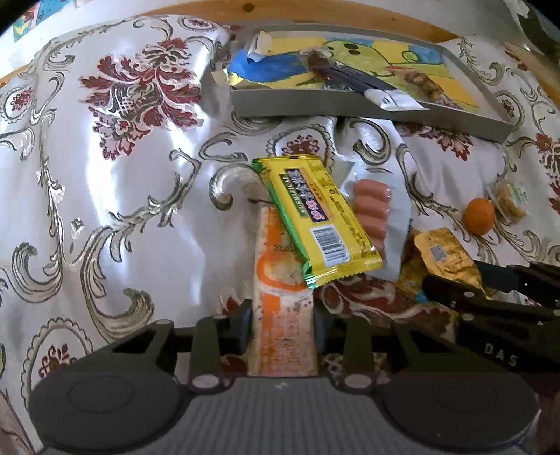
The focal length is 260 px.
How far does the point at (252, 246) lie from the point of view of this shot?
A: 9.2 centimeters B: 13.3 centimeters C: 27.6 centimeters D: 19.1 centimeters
D
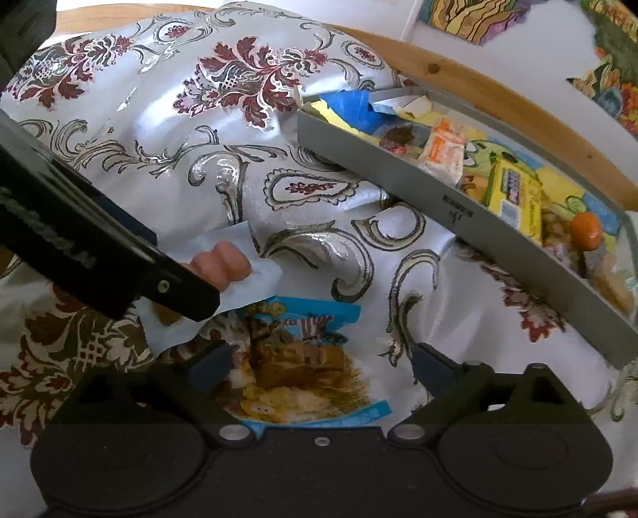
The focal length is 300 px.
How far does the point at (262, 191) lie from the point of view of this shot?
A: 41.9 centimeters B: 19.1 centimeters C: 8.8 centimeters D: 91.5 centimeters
B
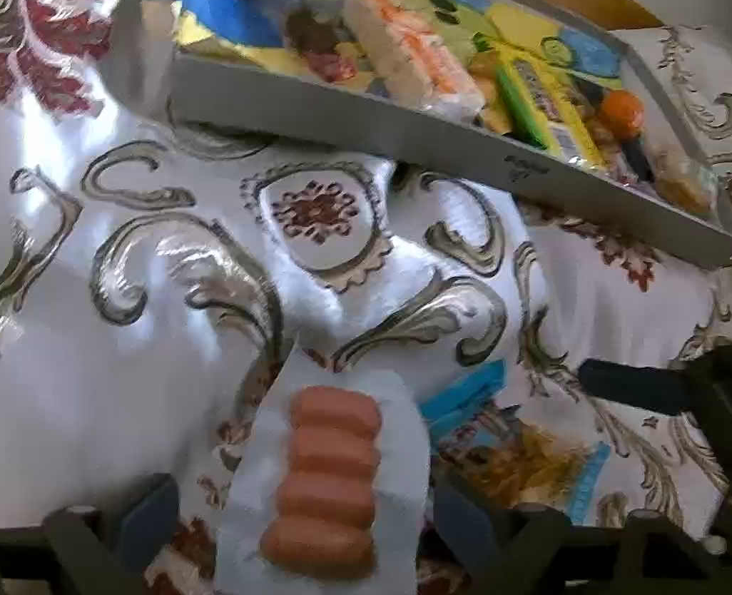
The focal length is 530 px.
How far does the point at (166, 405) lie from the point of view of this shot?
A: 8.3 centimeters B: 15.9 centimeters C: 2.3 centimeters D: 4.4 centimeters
B
